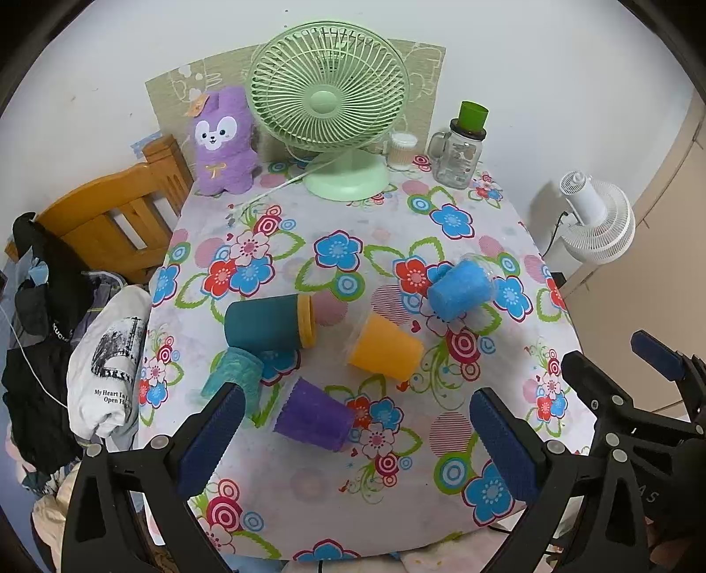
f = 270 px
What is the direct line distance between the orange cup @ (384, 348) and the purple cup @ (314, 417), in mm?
Approximately 101 mm.
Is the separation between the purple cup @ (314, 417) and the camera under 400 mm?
Yes
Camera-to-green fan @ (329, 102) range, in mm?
Its depth is about 263 mm.
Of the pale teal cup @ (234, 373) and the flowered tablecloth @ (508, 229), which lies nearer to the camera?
The pale teal cup is nearer.
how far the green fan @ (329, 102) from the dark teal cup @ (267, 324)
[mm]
They're about 284 mm apart.
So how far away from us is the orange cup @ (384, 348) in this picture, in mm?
I'd estimate 284 mm.
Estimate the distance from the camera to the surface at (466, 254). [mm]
423 mm or so.
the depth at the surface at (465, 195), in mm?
502 mm or so.
